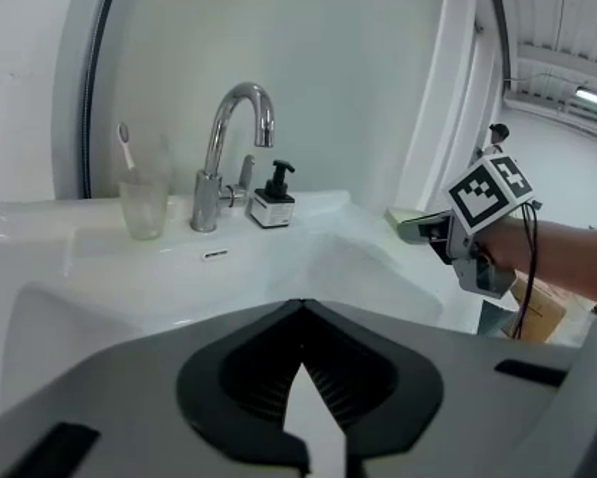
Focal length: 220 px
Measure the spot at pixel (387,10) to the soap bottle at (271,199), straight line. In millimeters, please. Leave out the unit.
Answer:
990
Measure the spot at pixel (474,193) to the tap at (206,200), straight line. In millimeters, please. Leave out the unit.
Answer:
388
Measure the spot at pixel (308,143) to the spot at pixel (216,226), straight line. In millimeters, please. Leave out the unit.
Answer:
458
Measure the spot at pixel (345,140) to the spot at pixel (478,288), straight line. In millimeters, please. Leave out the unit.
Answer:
737
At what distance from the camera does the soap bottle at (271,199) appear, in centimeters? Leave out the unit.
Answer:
43.2
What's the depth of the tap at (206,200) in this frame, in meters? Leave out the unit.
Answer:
0.356
